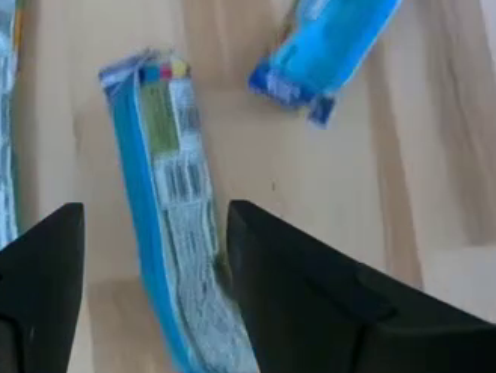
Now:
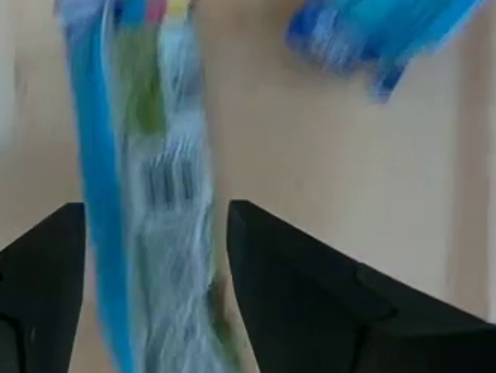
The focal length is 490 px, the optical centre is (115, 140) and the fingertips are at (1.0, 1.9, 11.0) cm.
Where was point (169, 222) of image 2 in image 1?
[185, 207]
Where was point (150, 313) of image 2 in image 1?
[177, 269]
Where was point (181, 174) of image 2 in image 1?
[191, 174]
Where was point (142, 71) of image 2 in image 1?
[160, 109]
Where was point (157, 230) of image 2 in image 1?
[178, 211]
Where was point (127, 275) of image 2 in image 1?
[160, 238]
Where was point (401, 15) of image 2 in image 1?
[318, 71]
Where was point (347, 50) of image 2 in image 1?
[289, 94]
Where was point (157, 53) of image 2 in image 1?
[169, 98]
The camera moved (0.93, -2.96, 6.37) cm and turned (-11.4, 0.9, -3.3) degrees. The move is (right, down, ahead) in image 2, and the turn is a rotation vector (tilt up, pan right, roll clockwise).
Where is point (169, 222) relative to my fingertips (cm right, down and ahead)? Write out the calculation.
In image 1: (185, 207)
Lens distortion: small
With the camera's turn undone = (185, 207) rotated by (11.4, -0.9, 3.3) degrees = (175, 113)
Parallax in y = 113 - 222 = -109 px
Pixels from centre = 113 - 140 = -27 px
Depth = (focal length * move down - pixels from centre * move ahead) / parallax = (490 * (-2.96) - (-27) * 6.37) / (-109) = (-1450.4 - (-171.99)) / (-109) = -1278.41 / (-109) = 11.7 cm
Right of the camera = (x - centre x) * depth / focal length = (169 - 115) * 11.7 / 490 = 1.3 cm
Down from the camera = (y - centre y) * depth / focal length = (222 - 140) * 11.7 / 490 = 2.0 cm
From the fingertips = (right, down, depth) - fingertips = (1.3, 2.0, 11.7) - (1.0, 1.9, 11.0) = (0.3, 0.1, 0.7) cm
Between the fingers? maybe
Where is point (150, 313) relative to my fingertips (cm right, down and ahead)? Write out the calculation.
In image 1: (177, 269)
Lens distortion: small
With the camera's turn undone = (177, 269) rotated by (11.4, -0.9, 3.3) degrees = (163, 172)
Parallax in y = 172 - 313 = -141 px
Pixels from centre = 172 - 140 = 32 px
Depth = (focal length * move down - pixels from centre * move ahead) / parallax = (490 * (-2.96) - 32 * 6.37) / (-141) = (-1450.4 - 203.84) / (-141) = -1654.24 / (-141) = 11.7 cm
Right of the camera = (x - centre x) * depth / focal length = (150 - 115) * 11.7 / 490 = 0.8 cm
Down from the camera = (y - centre y) * depth / focal length = (313 - 140) * 11.7 / 490 = 4.1 cm
From the fingertips = (right, down, depth) - fingertips = (0.8, 4.1, 11.7) - (1.0, 1.9, 11.0) = (-0.2, 2.2, 0.7) cm
Between the fingers? no
